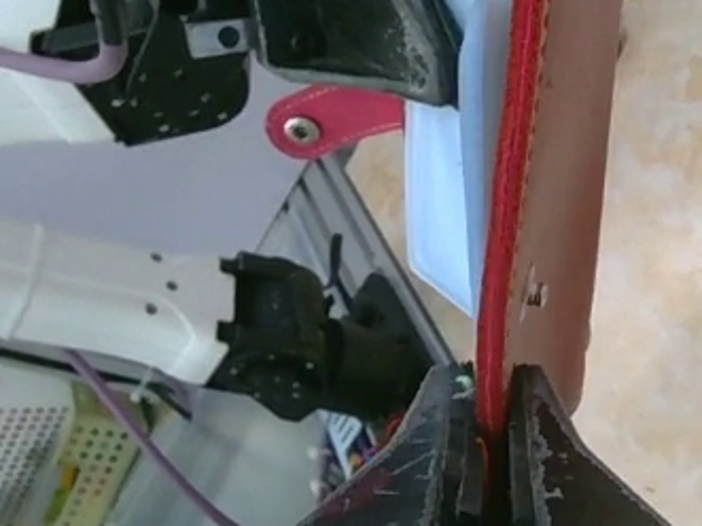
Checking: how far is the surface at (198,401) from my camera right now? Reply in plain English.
The depth at the surface at (198,401) is 96.0 centimeters.

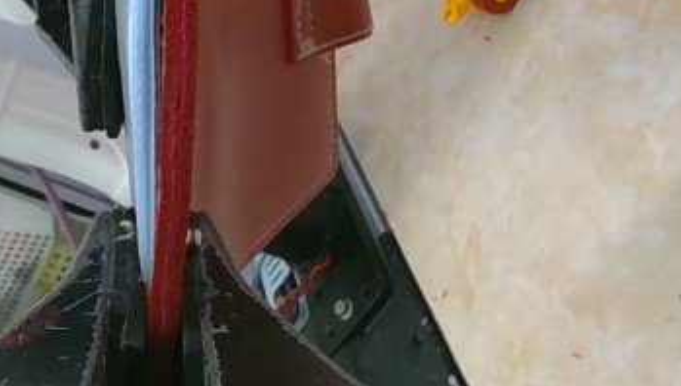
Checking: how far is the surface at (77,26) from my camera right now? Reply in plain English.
The depth at the surface at (77,26) is 15.8 centimeters.

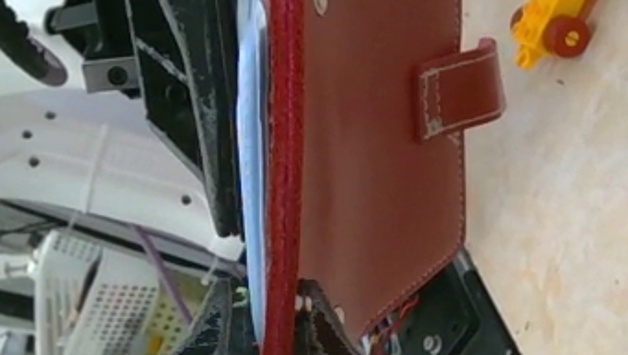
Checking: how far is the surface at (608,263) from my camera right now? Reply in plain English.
The depth at the surface at (608,263) is 44.6 centimeters.

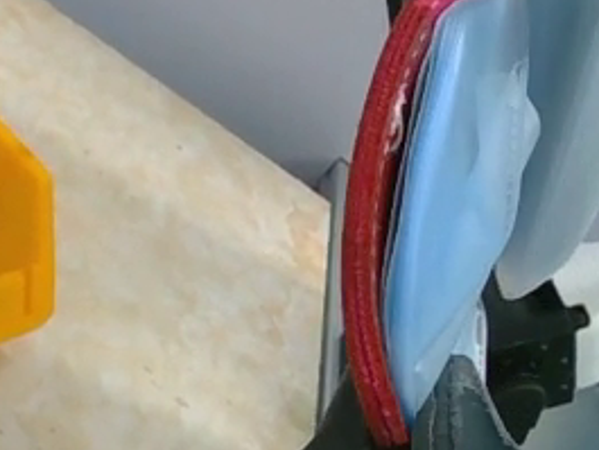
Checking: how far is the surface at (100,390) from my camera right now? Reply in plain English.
The depth at the surface at (100,390) is 47.9 centimeters.

